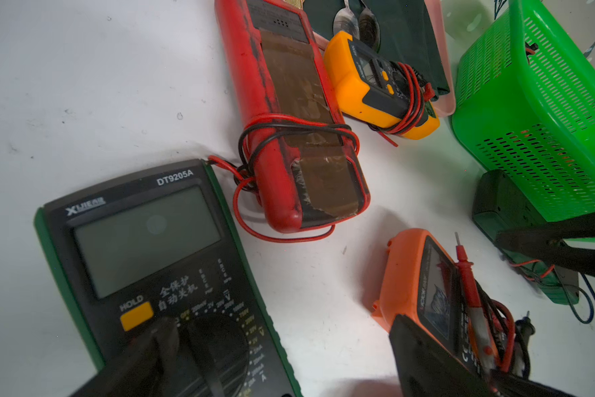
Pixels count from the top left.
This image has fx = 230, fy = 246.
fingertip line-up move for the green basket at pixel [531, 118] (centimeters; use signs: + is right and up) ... 28, 5
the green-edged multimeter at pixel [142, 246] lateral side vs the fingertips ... left
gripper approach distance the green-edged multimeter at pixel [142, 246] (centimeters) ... 3
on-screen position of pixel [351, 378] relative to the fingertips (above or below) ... below
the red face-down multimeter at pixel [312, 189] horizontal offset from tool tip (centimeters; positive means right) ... 2
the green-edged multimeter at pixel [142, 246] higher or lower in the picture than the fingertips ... higher
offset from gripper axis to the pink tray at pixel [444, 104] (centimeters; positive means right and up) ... 23, 5
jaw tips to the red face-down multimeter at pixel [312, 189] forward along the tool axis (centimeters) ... 7
